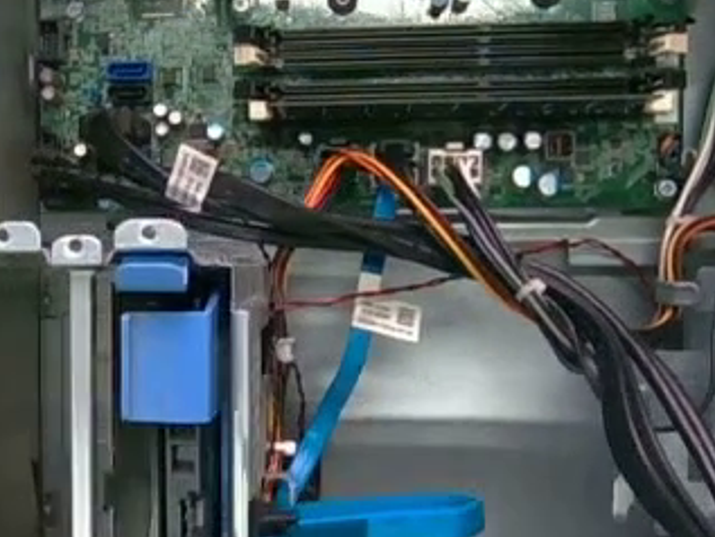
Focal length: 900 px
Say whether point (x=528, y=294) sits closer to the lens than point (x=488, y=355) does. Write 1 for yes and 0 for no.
1
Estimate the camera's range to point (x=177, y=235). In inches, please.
8.1
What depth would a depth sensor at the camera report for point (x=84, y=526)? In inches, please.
8.3
